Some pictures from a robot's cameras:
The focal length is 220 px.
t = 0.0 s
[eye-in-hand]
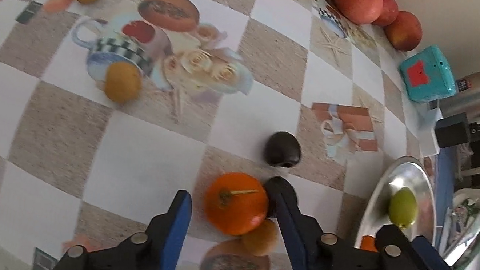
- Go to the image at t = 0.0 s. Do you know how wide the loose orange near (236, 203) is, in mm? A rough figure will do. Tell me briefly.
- Around 37 mm, I'd say.
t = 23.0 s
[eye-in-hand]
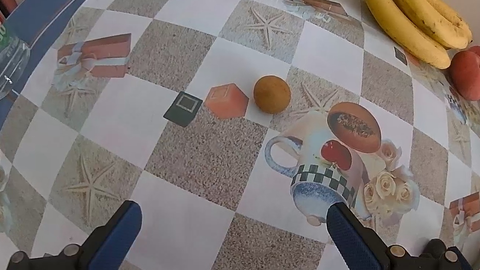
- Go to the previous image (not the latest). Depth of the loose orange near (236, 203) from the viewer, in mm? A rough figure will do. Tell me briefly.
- Around 114 mm.
